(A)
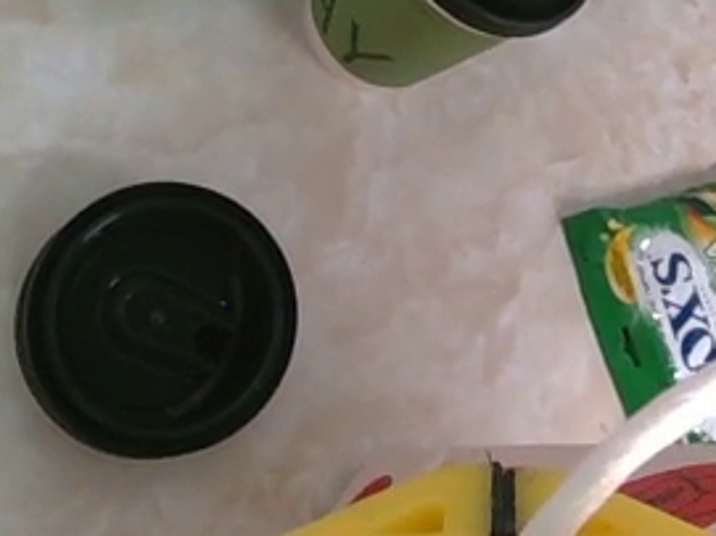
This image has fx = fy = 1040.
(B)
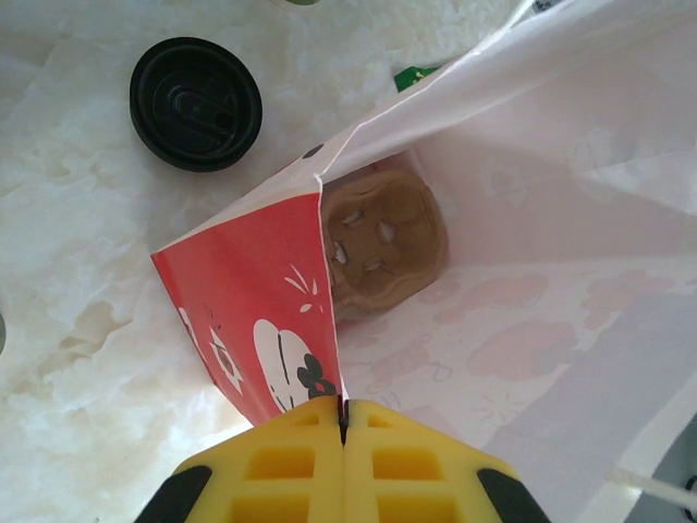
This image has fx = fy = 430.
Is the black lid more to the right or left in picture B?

Left

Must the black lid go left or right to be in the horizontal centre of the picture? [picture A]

Right

